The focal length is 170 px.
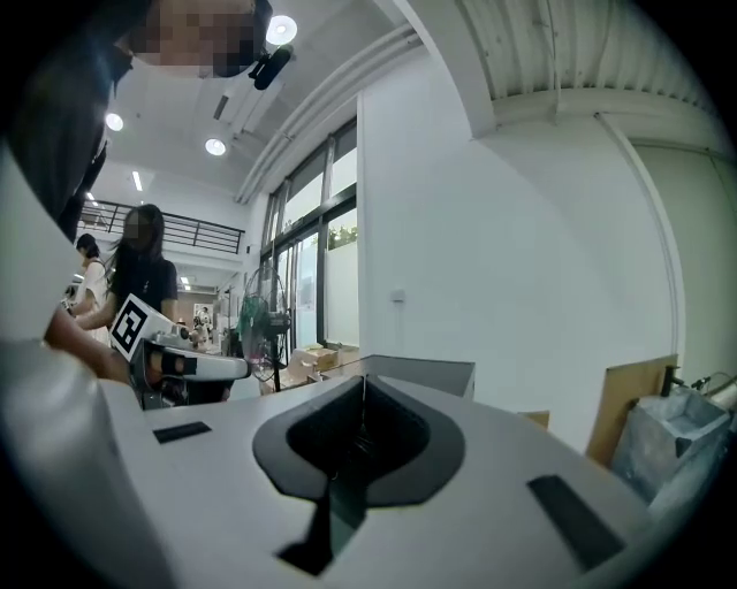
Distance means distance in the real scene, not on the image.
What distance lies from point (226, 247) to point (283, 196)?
1.993 m

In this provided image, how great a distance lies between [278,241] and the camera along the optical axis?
3.064m

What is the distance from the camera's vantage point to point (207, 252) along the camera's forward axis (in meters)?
3.180

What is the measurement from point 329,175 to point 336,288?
6.071ft

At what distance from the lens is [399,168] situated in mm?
1356

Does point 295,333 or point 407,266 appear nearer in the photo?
point 407,266

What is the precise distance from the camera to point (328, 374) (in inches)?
26.37

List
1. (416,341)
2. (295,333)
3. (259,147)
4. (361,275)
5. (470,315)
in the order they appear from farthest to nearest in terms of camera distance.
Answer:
(259,147) > (295,333) > (361,275) > (416,341) > (470,315)

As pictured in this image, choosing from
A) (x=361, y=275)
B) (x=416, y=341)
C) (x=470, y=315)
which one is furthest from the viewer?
(x=361, y=275)

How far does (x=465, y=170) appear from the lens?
1.013m

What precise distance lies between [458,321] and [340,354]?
141.9cm

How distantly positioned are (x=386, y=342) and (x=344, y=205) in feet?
5.841

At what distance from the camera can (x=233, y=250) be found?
3783 millimetres

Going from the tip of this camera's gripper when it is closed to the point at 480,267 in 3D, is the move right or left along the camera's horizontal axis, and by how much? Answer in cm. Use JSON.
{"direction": "right", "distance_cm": 68.1}

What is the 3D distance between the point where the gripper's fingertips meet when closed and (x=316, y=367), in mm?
1660

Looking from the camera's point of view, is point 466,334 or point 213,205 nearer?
point 466,334

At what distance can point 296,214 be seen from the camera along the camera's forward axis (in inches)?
118.52

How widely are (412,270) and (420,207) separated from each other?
1.595ft

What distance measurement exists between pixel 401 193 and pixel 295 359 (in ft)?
6.234

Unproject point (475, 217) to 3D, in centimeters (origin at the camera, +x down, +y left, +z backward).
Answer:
(-46.6, -68.0, -98.1)

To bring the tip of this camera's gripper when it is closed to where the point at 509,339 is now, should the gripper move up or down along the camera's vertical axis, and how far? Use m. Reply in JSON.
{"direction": "down", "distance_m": 0.227}

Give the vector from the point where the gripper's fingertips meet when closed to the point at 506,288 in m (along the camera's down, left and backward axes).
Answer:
(-0.067, -0.791, -0.750)

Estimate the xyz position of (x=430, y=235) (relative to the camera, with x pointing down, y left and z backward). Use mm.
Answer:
(-388, -428, -1162)

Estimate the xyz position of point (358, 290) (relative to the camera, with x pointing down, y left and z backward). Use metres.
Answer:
(-0.001, 0.086, -1.481)

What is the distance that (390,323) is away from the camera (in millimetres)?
1299

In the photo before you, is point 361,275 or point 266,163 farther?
point 266,163

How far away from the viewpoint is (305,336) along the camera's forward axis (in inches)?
92.84
